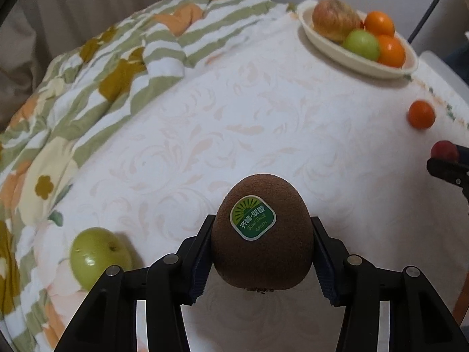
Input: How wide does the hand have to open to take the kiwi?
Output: Looks like 5 centimeters.
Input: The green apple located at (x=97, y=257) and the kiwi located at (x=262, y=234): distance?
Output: The distance is about 12 centimeters.
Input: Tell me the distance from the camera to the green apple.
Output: Estimated at 9 centimeters.
